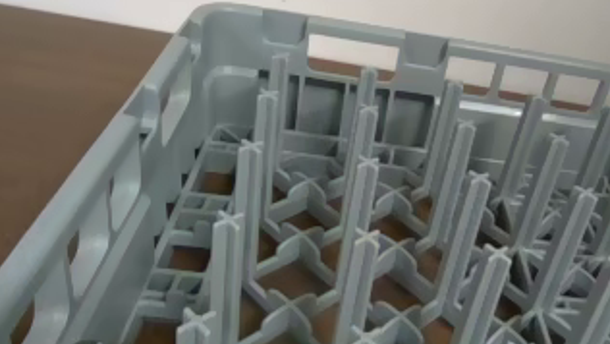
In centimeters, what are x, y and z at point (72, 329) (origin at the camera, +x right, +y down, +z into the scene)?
(-8.2, 5.7, 24.7)

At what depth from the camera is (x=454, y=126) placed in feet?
1.372

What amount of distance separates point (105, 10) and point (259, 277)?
39.0cm

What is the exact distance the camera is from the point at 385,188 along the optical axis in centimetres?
42.2

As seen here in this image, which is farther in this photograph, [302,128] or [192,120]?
[302,128]

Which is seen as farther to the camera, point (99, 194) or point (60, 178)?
point (60, 178)

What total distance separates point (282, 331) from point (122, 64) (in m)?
0.332

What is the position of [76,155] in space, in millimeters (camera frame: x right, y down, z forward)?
(-147, -11, 441)

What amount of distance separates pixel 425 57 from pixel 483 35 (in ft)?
0.698

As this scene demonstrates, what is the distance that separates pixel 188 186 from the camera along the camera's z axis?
38.5 centimetres

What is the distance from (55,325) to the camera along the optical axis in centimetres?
23.7

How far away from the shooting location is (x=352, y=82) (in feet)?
1.435

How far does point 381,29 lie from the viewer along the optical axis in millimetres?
415

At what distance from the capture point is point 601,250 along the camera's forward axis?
1.225ft

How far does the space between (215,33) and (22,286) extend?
23.8 cm

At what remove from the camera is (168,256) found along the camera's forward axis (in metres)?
0.344

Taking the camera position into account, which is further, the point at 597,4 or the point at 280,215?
the point at 597,4
